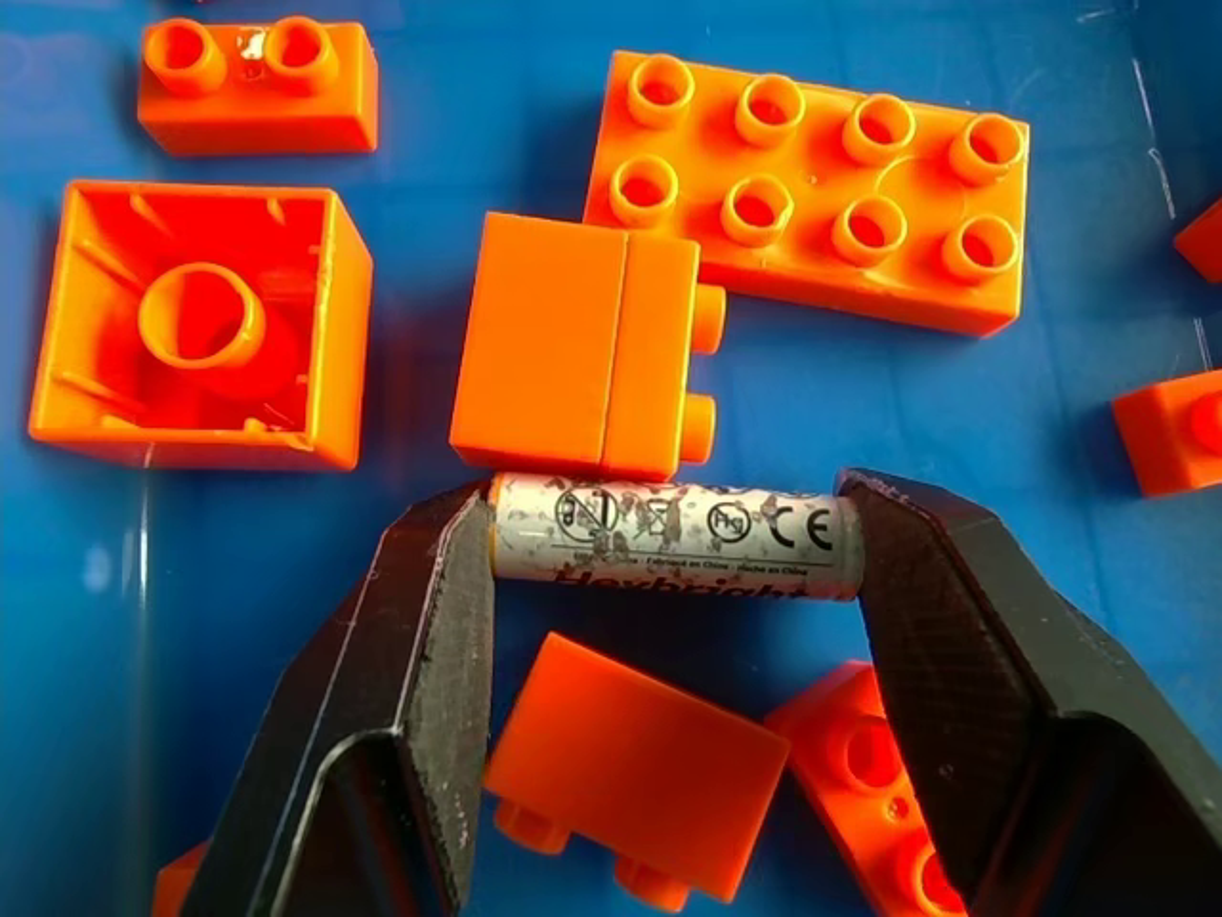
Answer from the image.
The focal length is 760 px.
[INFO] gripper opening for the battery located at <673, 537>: 1.3 centimetres.
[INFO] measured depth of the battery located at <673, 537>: 9.4 centimetres.
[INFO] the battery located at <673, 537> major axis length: 4.7 centimetres.
